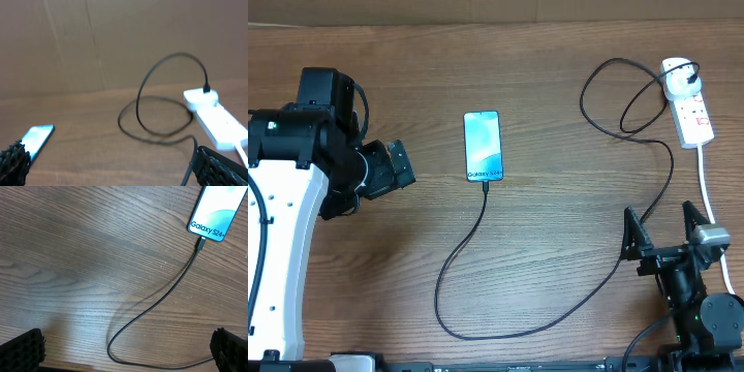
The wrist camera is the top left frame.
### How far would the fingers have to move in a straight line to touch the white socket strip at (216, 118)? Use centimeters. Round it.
Around 33 cm

